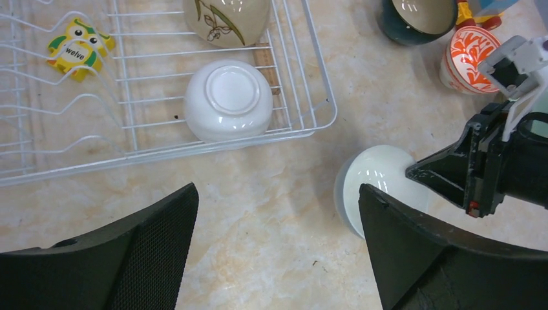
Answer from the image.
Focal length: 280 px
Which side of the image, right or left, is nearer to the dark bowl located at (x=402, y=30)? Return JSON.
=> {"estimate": "right"}
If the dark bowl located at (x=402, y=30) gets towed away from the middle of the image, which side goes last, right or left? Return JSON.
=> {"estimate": "left"}
